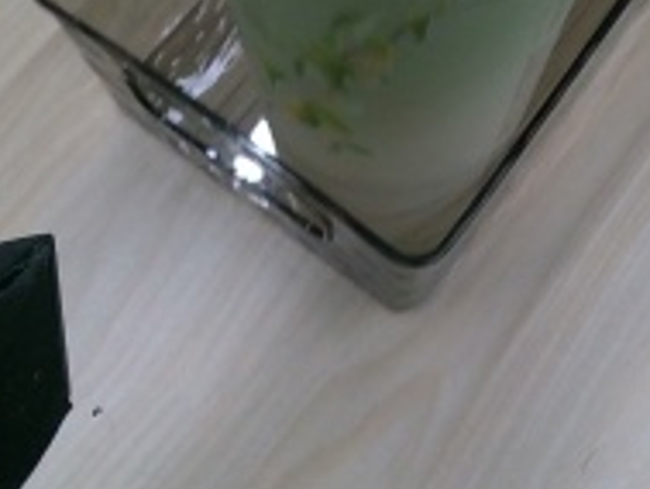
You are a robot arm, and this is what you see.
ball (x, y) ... Can't see any ball
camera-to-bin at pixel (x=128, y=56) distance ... 22.7 cm
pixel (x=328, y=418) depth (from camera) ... 26.7 cm
